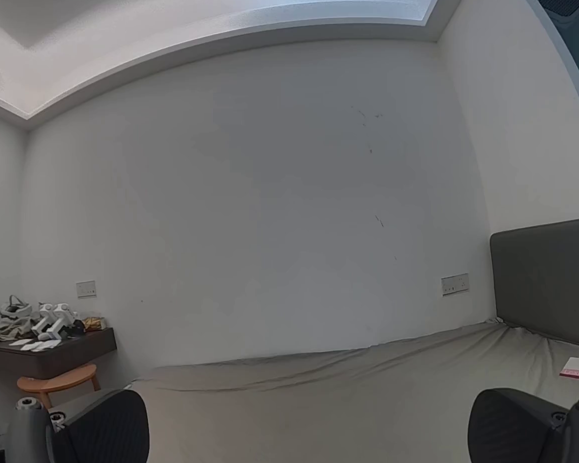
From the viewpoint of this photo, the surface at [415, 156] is 146 centimetres away.
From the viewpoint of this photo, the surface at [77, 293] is 151 centimetres away.
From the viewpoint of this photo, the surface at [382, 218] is 144 centimetres away.
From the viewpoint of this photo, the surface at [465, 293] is 136 centimetres away.
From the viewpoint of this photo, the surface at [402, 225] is 143 centimetres away.
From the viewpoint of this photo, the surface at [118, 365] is 145 centimetres away.
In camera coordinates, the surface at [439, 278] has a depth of 138 centimetres.
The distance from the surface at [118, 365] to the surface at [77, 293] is 54 centimetres.
